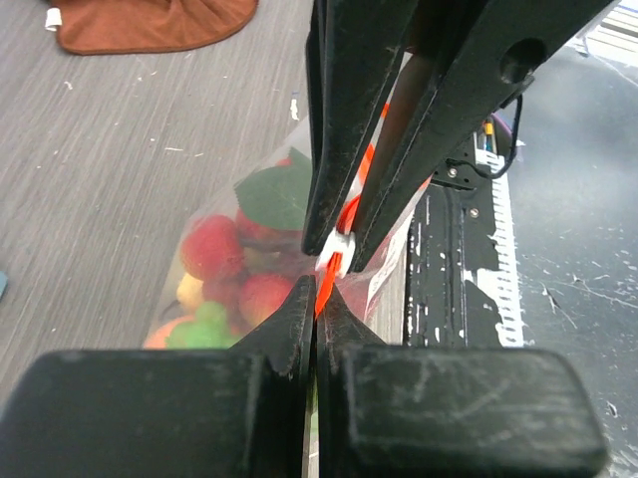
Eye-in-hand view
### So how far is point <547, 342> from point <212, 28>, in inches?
~21.3 inches

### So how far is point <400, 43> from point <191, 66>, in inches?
~18.0 inches

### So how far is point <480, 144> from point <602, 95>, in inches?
~11.2 inches

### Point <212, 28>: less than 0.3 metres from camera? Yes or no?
no

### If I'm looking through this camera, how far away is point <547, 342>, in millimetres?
The camera is 412 millimetres from point <547, 342>.

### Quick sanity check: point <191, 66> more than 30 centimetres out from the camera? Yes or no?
yes

